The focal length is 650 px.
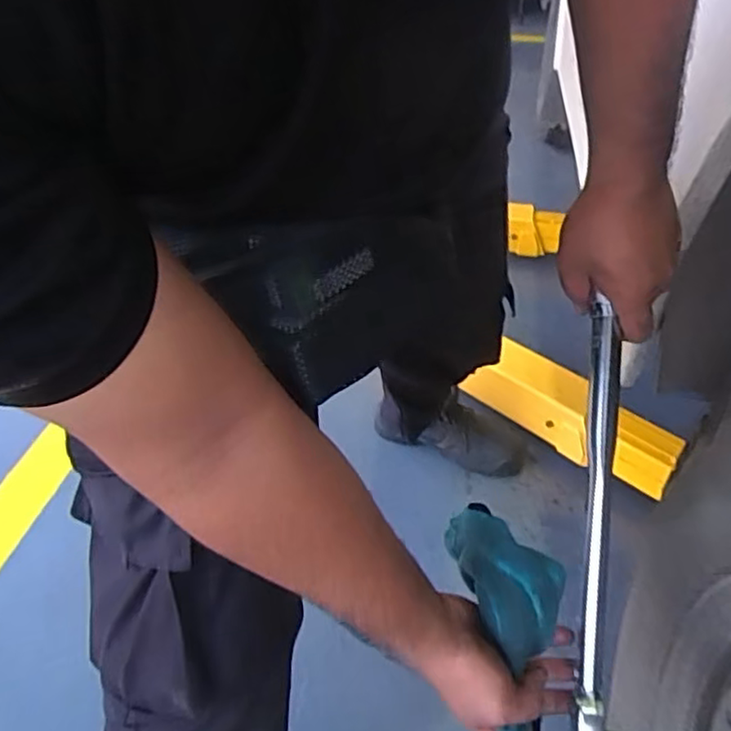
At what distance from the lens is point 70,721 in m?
1.002

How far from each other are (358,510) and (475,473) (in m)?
0.803

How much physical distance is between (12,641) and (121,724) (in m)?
0.629

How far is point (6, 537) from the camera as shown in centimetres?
105.4

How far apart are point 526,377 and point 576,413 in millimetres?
107

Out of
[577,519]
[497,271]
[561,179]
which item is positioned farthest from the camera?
[561,179]

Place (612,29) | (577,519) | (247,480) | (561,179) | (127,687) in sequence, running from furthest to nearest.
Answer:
(561,179) → (577,519) → (127,687) → (612,29) → (247,480)

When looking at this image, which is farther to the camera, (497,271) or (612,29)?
(497,271)

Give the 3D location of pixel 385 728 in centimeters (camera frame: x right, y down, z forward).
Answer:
(2.5, 45.5, 81.8)

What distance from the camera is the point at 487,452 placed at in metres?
1.181

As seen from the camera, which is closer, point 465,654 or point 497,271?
point 465,654

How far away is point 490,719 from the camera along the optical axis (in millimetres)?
451

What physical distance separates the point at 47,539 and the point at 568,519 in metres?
0.888

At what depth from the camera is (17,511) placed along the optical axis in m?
1.088

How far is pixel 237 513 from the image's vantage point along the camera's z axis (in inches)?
13.48

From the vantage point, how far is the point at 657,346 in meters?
0.694

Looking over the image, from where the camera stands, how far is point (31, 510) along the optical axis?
3.611 feet

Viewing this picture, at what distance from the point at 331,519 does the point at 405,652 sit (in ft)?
0.437

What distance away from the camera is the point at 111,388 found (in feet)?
0.858

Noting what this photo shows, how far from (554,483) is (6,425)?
1176 mm

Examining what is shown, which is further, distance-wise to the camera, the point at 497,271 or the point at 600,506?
the point at 497,271

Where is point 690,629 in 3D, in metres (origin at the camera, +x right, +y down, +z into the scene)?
(0.297, 0.241, 0.603)

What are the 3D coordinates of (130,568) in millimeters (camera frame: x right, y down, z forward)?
(-161, 139, 442)
